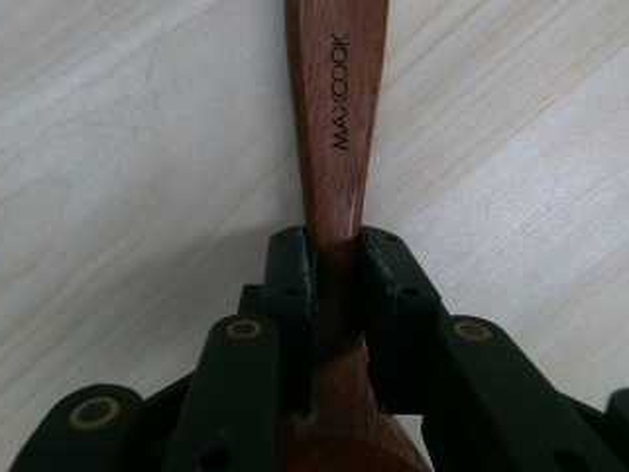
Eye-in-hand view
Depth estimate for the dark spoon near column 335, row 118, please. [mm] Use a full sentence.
The dark spoon near column 335, row 118 appears at a camera distance of 86 millimeters.
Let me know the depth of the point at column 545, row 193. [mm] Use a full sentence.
The distance between the lens and the point at column 545, row 193 is 117 millimeters.
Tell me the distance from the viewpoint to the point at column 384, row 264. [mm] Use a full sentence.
The point at column 384, row 264 lies at roughly 80 millimeters from the camera.
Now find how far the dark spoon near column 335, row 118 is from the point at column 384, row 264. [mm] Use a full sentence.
Measured in 3D, the distance from the point at column 384, row 264 to the dark spoon near column 335, row 118 is 31 millimeters.
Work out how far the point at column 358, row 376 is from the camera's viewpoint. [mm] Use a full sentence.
The point at column 358, row 376 is at a depth of 92 millimeters.
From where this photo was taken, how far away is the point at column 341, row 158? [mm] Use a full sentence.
The camera's distance to the point at column 341, row 158 comes out to 88 millimeters.
